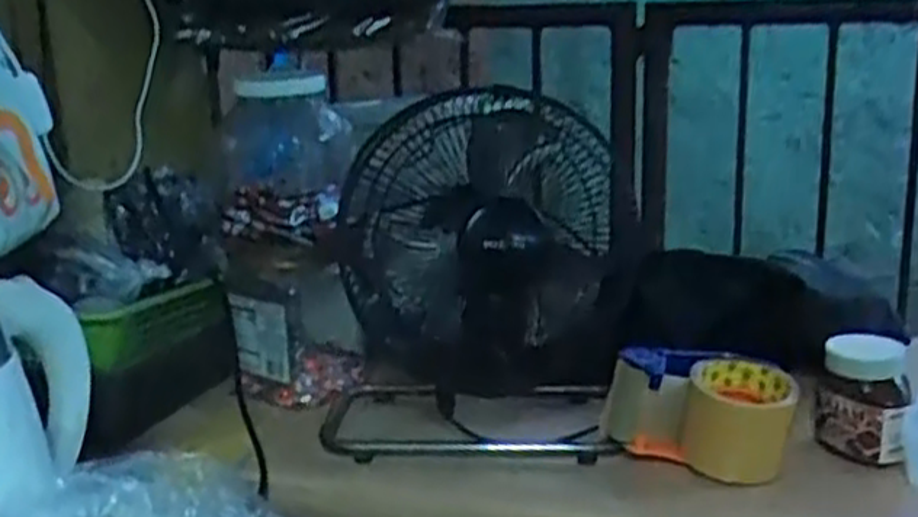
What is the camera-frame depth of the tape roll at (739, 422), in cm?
84.4
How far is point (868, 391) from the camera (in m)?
0.82
